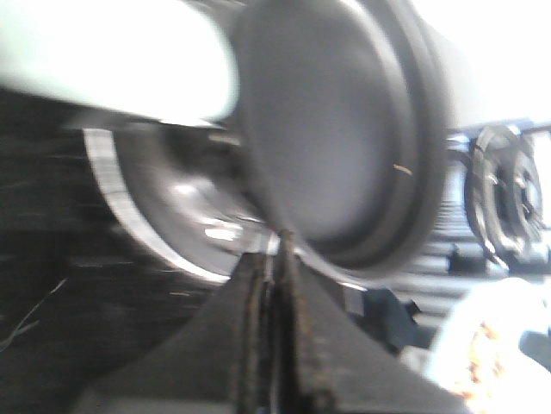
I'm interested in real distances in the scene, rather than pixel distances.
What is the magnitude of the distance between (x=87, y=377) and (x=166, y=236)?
0.07 metres

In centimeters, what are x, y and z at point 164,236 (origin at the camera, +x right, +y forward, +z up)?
(-5.6, 21.0, -2.4)

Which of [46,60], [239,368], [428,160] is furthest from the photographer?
[428,160]

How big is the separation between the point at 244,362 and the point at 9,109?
167mm

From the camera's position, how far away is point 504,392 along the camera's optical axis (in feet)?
1.09

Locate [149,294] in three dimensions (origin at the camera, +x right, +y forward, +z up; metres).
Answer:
(-0.063, 0.210, -0.053)

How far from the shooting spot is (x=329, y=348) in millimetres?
72

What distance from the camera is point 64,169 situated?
0.627 ft

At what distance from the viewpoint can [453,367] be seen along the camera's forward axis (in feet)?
0.94

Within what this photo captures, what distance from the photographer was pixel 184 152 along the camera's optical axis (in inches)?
8.15

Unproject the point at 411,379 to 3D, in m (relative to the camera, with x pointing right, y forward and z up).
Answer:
(0.021, 0.065, -0.029)

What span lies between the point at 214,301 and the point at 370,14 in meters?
0.21

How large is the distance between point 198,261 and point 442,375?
0.593 feet

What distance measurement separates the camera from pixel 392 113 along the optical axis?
260 millimetres

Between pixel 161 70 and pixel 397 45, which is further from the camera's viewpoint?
pixel 397 45

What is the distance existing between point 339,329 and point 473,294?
0.897 feet

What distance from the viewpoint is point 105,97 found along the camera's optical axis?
0.10 metres

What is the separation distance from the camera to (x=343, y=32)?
241 mm

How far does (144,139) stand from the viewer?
0.667 feet

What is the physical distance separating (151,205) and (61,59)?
0.12 metres

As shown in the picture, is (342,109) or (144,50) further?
(342,109)

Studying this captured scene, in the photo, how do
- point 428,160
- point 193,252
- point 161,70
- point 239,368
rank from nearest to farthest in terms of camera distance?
point 239,368 → point 161,70 → point 193,252 → point 428,160

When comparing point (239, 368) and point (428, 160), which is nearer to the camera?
point (239, 368)
